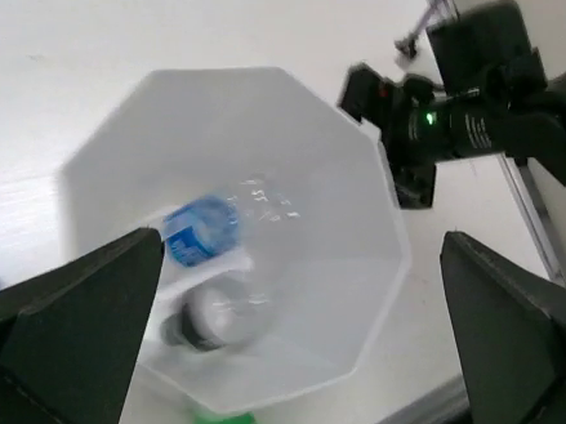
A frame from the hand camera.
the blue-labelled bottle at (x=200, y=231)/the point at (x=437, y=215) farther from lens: the point at (x=437, y=215)
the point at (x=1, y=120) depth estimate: 546 millimeters
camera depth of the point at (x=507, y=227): 742 millimeters
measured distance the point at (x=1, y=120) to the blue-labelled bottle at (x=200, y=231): 259 millimeters
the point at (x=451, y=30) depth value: 366 millimeters
